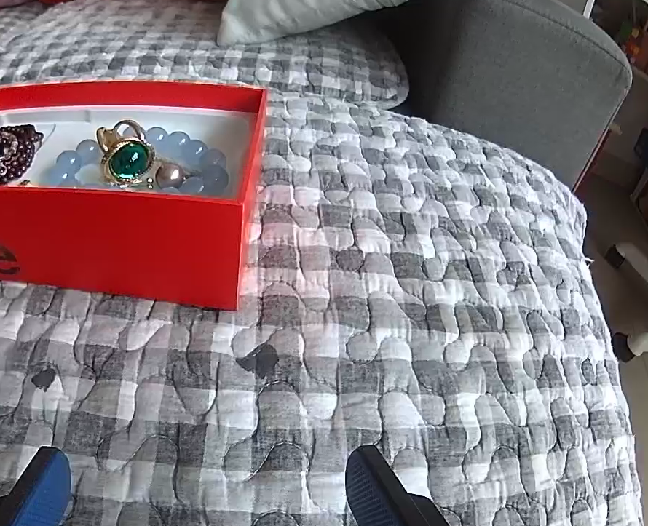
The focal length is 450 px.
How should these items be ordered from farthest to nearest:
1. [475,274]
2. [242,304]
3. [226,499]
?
[475,274] > [242,304] > [226,499]

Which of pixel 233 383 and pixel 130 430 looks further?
pixel 233 383

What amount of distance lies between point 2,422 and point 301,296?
13.4 cm

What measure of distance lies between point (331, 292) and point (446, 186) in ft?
0.416

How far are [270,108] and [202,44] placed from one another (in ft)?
0.585

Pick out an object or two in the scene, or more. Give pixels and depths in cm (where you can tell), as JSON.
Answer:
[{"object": "green stone", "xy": [128, 159], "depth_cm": 16.5}, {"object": "red box", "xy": [87, 234], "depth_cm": 14.9}, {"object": "pale blue bead bracelet", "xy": [181, 154]}]

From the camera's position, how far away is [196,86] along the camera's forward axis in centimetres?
20.0

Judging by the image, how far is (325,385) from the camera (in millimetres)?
168

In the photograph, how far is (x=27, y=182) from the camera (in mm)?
165

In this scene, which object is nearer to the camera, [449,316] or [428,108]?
[449,316]

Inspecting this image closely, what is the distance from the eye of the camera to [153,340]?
0.165m

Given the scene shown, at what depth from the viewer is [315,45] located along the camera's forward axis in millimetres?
437

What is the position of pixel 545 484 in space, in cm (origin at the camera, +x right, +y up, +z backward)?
(10.0, -8.6, -15.7)

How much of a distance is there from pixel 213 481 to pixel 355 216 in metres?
0.156

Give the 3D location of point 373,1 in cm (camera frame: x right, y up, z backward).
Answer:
(6.0, 24.4, -36.8)

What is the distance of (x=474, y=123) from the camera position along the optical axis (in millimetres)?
378

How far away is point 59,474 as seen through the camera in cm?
8.5

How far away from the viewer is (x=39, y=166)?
0.174 m
